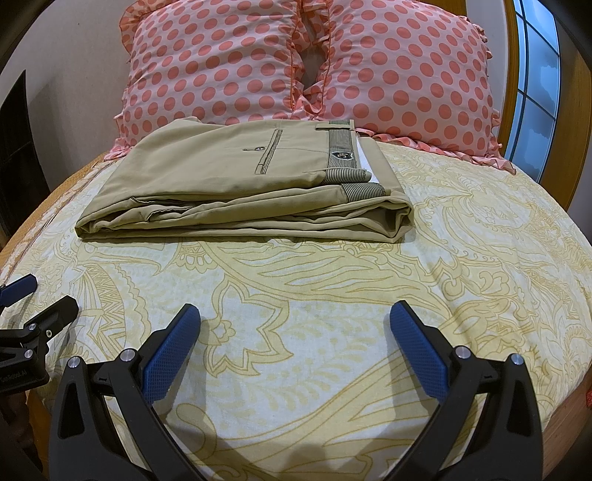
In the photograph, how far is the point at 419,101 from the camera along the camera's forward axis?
0.30 metres

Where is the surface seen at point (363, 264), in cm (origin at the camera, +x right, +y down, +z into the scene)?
(4.3, 1.5, 14.2)

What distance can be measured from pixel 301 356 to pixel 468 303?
107mm

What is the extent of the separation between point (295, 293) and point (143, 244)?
0.13 metres

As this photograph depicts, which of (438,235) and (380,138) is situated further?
(380,138)

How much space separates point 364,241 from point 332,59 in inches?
16.19

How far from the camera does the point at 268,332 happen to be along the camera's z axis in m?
0.11

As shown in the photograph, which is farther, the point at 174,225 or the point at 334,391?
the point at 174,225

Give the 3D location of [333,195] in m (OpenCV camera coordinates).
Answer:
(0.027, -0.034, 0.165)

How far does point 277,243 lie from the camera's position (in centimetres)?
15.8

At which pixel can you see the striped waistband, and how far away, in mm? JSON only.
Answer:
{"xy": [342, 147], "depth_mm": 254}

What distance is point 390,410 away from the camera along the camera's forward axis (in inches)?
2.91

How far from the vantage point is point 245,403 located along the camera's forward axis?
0.08 metres

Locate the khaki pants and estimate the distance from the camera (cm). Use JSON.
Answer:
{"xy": [229, 184], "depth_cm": 16.2}

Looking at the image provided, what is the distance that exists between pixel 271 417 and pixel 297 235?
4.59 inches

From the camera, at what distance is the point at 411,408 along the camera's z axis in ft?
0.24

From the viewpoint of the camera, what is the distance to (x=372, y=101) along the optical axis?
33.2 cm

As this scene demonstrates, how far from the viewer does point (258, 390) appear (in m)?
0.09
